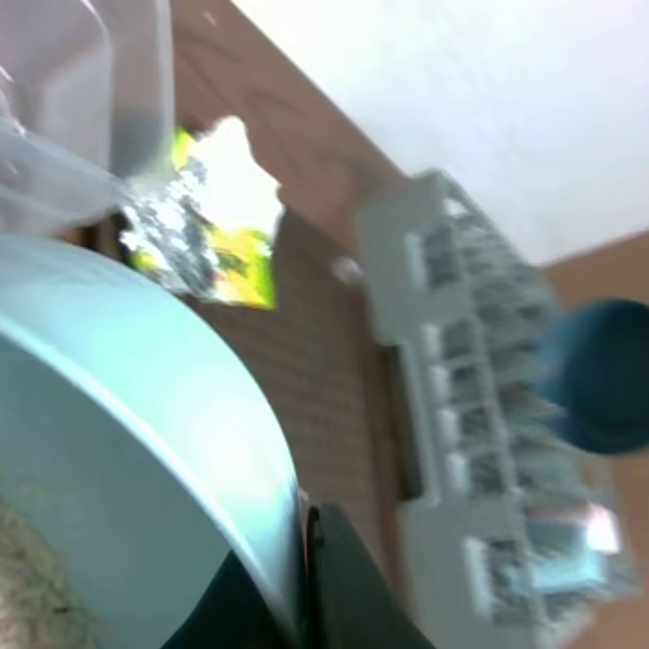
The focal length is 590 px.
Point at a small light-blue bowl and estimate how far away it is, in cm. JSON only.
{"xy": [615, 350], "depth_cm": 77.8}
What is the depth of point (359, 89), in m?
0.655
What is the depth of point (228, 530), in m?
0.067
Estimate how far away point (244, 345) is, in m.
0.397
